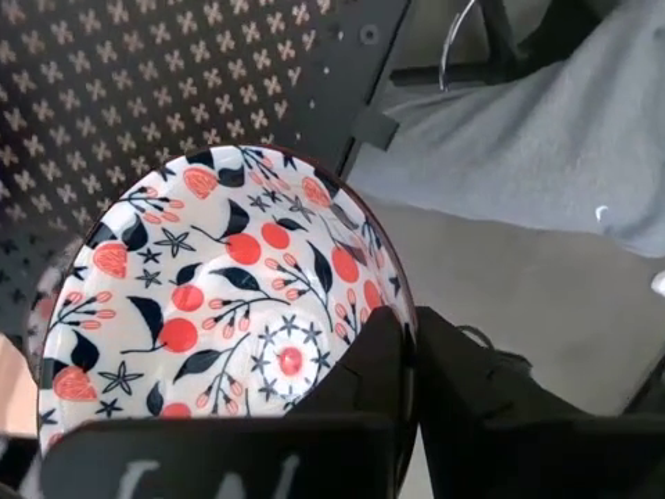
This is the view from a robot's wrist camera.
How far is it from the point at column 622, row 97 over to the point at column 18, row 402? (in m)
Approx. 0.657 m
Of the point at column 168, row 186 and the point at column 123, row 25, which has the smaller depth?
The point at column 168, row 186
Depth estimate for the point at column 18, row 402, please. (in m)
Approx. 0.381 m
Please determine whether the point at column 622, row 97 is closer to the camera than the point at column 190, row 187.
No
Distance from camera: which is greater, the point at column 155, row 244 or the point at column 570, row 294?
The point at column 570, row 294
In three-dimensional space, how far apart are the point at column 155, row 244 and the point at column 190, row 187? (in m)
Approx. 0.024 m
